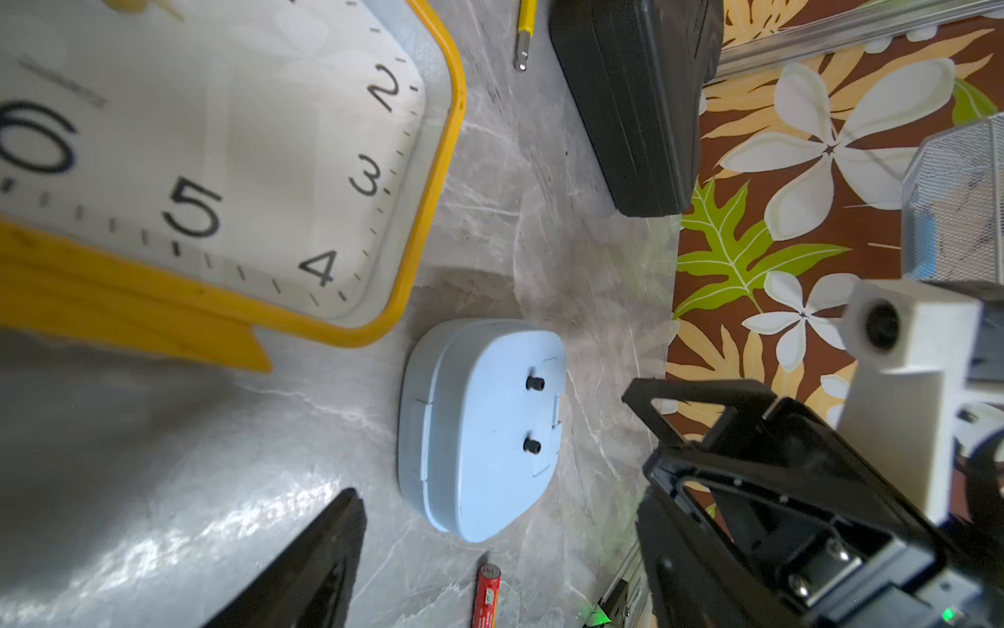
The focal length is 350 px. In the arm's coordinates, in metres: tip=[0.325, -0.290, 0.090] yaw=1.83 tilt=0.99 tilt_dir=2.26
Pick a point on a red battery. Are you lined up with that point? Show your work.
Red battery: pixel (487, 595)
Spot straight below the gripper: (344, 434)
Offset right in the picture ≈ 0.079 m
Offset up in the picture ≈ -0.122 m
Picture right, in the arm's axes = (cos(yaw), sin(yaw)) = (cos(1.83), sin(1.83)) = (-0.256, 0.967)
Picture up, in the arm's axes = (-sin(yaw), cos(yaw)) = (-0.967, -0.256)
Move = offset right × picture right + offset up × picture up = 0.079 × (-0.256, 0.967) + (-0.122) × (-0.967, -0.256) = (0.098, 0.108) m
Goal = tip + move = (0.325, -0.290) + (0.098, 0.108) = (0.423, -0.182) m
Length of the move = √(0.098² + 0.108²) = 0.146 m
Lined up (within 0.02 m)? 0.146 ≥ 0.02, so no
